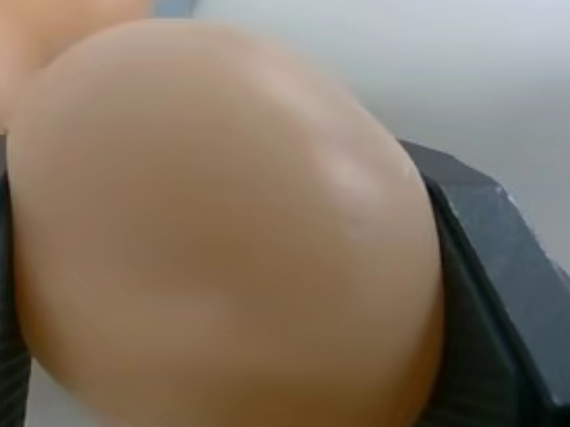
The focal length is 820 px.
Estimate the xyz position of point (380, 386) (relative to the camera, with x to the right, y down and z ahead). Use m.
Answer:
(0.008, 0.014, 0.072)

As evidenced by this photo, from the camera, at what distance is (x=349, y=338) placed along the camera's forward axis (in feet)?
0.233

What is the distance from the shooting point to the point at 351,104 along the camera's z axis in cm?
8.0

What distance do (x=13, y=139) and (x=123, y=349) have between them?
0.024 m

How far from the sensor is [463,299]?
72 millimetres

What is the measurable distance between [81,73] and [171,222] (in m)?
0.019

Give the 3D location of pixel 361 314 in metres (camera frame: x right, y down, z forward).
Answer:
(0.006, 0.008, 0.071)

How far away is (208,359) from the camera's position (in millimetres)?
71

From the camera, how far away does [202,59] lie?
0.075 meters

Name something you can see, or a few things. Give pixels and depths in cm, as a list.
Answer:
- loose eggs (222, 251): 7.1 cm

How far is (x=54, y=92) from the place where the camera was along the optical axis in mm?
78

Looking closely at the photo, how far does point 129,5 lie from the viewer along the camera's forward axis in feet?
0.622

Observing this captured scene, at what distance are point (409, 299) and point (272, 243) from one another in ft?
0.041

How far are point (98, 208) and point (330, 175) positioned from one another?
21mm

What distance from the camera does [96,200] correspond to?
72 millimetres
